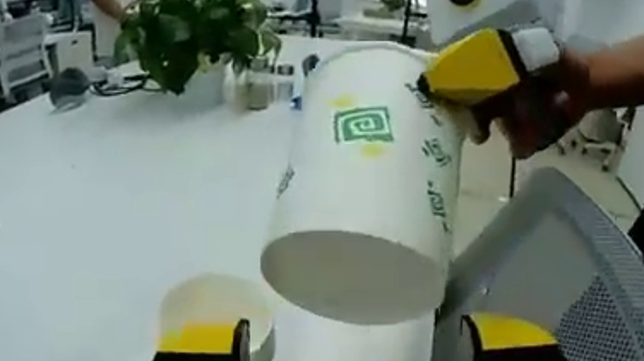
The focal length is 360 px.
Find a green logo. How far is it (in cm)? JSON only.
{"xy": [362, 125], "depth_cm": 10.9}
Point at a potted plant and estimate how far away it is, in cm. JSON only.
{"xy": [199, 29], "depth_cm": 70.1}
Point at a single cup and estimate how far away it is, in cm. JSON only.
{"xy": [206, 305], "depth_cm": 20.3}
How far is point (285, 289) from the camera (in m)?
0.109
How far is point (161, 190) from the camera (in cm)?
49.0
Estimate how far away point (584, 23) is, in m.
3.836
